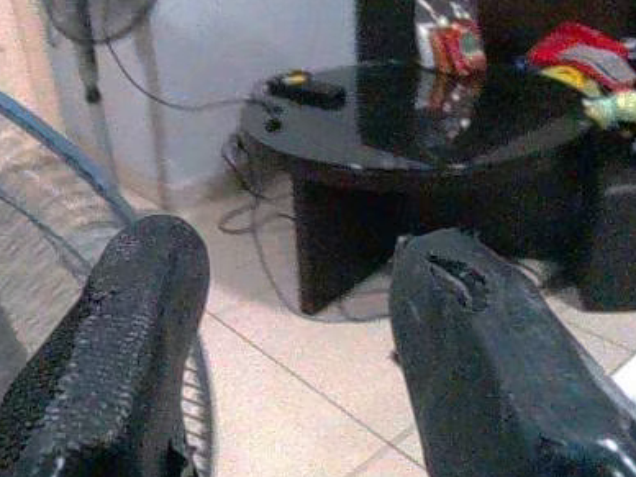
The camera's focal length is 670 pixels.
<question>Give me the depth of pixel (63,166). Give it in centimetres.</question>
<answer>Along the camera's viewing axis, pixel (63,166) is 23.9 centimetres out.</answer>
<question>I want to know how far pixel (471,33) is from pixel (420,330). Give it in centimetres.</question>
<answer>Pixel (471,33) and pixel (420,330) are 144.5 centimetres apart.</answer>
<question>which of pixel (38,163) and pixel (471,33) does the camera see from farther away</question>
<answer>Depth comparison of pixel (38,163) and pixel (471,33): the farther is pixel (471,33).</answer>
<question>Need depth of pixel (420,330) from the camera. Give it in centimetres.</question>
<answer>Looking through the camera, pixel (420,330) is about 8.9 centimetres away.</answer>
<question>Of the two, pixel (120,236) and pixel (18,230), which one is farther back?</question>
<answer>Comparing pixel (18,230) and pixel (120,236), the more distant object is pixel (18,230).</answer>
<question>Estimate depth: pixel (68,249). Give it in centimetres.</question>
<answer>In camera coordinates, pixel (68,249) has a depth of 25.0 centimetres.</answer>
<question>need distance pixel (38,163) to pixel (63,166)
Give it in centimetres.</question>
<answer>The segment joining pixel (38,163) and pixel (63,166) has a length of 0.9 centimetres.</answer>
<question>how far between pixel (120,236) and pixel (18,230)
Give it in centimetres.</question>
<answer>The straight-line distance between pixel (120,236) and pixel (18,230) is 17.3 centimetres.</answer>
